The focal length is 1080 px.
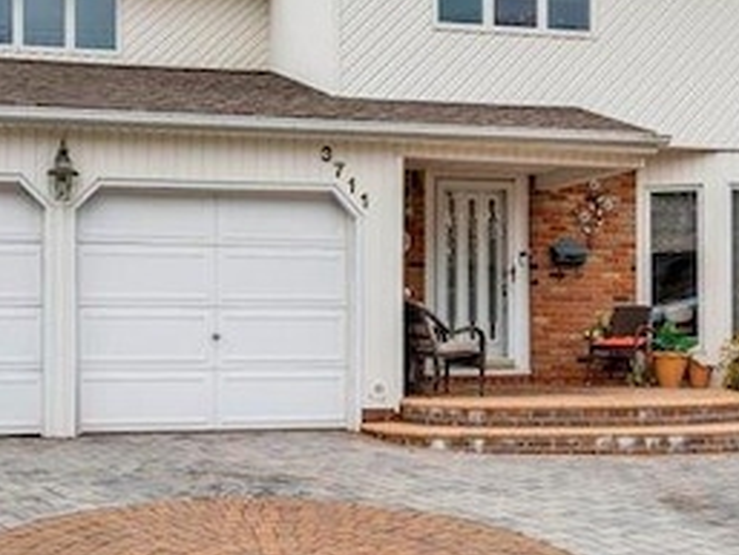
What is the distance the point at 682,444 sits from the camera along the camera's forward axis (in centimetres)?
1044

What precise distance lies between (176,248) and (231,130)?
1.27 m

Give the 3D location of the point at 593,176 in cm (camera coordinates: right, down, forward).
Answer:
(262, -120, 1287)

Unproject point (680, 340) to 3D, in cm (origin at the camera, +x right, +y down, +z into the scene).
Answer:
(373, 75, 1338)

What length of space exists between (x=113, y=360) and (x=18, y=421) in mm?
1023

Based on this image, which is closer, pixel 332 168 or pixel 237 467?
pixel 237 467

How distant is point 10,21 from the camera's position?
12.7m

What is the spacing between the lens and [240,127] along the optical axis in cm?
998

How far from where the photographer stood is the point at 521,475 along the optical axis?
9048mm

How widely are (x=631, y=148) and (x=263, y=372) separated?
4432 mm

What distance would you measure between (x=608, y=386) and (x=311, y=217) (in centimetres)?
450

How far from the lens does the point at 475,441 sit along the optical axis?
1013 cm

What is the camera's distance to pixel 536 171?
1261 cm

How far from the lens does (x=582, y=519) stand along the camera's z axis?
757 cm

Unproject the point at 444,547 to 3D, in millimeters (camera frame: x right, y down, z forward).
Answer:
(437, 1620, 6597)

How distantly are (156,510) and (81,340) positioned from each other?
10.6 ft

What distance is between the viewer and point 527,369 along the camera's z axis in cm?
1314

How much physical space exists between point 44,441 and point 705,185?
8.42 metres

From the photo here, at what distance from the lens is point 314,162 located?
1049 cm
